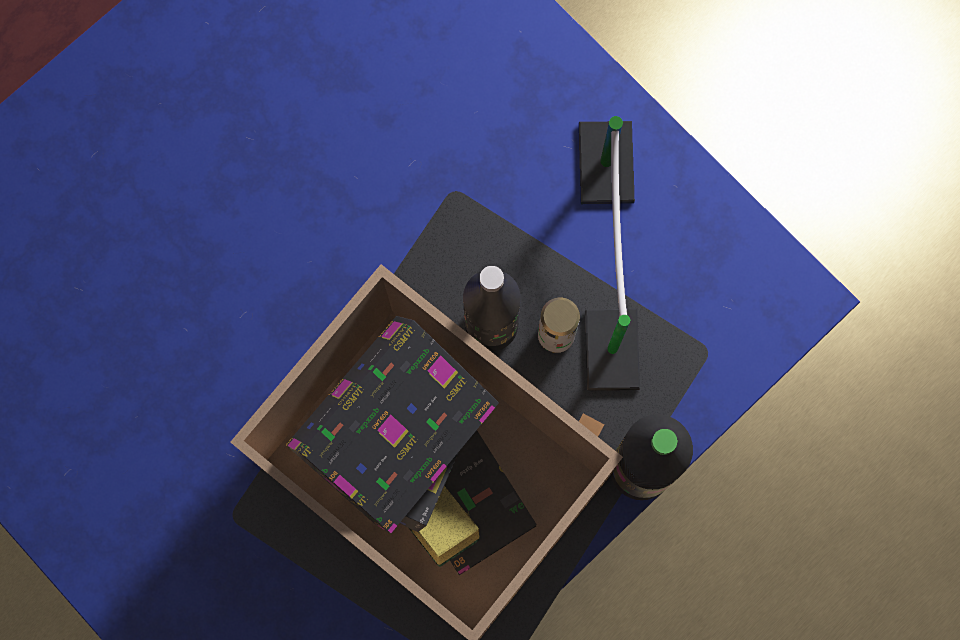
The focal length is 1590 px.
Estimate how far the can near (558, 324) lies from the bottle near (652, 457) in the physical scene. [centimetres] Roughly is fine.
~27 cm
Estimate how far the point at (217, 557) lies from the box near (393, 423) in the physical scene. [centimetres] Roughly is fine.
~40 cm
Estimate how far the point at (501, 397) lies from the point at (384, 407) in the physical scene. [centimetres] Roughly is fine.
~30 cm
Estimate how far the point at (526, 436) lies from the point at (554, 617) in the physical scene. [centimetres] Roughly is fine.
~84 cm
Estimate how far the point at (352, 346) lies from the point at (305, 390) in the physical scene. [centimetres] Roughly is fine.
~11 cm
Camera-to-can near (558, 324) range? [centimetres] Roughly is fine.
~214 cm
